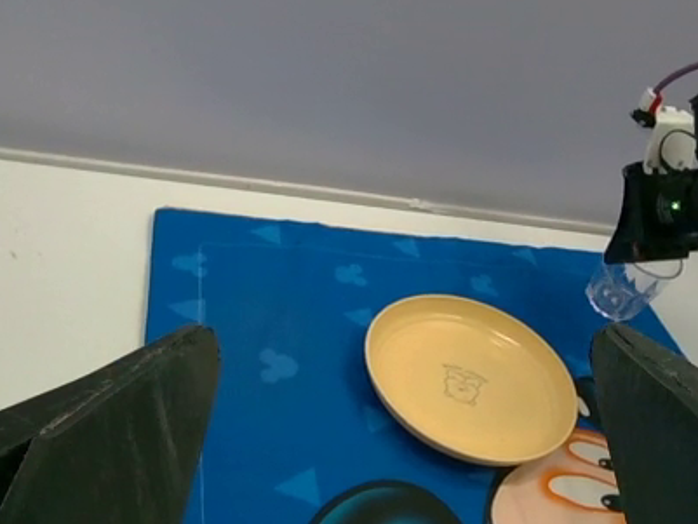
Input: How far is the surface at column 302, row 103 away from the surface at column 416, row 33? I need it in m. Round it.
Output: 0.14 m
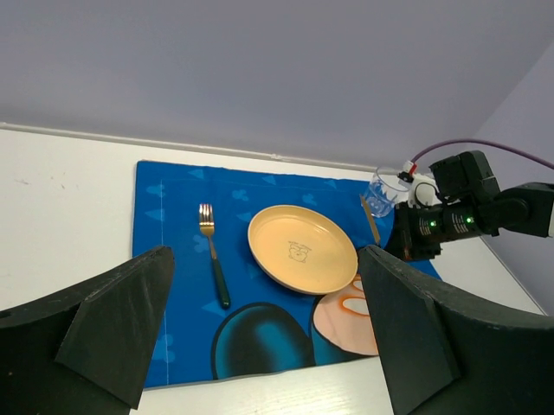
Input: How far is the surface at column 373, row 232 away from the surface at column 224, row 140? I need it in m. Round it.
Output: 0.38 m
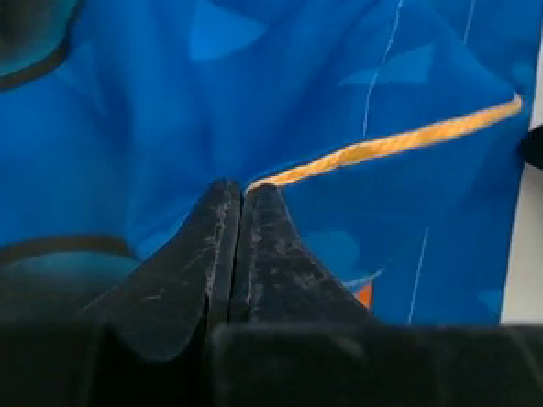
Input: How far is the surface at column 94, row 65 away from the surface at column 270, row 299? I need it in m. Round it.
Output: 0.23 m
